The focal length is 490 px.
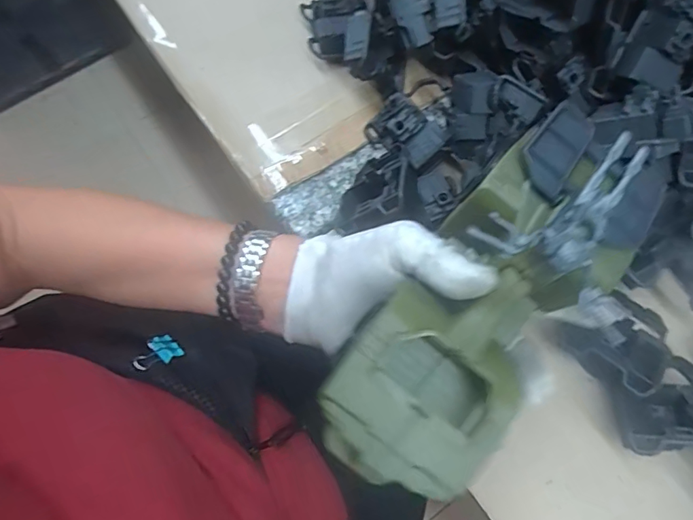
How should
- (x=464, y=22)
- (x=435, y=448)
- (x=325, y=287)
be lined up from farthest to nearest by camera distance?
(x=464, y=22), (x=325, y=287), (x=435, y=448)

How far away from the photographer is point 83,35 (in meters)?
1.246

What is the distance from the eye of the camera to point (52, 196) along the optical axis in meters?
0.334

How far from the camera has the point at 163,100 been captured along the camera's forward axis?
1377mm

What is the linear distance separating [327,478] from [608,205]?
0.963ft

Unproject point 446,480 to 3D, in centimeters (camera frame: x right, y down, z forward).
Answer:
(4.4, 9.6, 20.9)

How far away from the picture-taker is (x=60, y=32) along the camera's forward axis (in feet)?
4.014

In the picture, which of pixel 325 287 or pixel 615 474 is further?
pixel 615 474

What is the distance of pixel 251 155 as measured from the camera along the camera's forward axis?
42.8 centimetres

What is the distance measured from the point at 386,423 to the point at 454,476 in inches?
1.48

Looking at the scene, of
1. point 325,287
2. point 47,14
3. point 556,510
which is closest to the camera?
point 325,287

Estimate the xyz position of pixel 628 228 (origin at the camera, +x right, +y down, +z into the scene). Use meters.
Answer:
(0.132, -0.015, 0.217)

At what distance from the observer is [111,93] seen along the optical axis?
54.51 inches

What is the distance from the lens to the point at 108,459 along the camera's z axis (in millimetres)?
249

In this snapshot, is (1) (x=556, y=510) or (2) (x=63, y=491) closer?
(2) (x=63, y=491)

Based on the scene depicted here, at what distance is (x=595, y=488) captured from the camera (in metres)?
0.322

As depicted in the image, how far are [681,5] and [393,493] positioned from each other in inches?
17.48

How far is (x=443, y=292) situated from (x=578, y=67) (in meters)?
0.234

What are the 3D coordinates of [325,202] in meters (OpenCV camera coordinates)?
(-0.015, -0.048, 0.413)

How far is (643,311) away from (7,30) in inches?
53.86

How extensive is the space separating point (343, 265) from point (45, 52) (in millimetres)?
1276

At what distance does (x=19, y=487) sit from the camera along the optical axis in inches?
8.43

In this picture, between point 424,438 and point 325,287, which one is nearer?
point 424,438
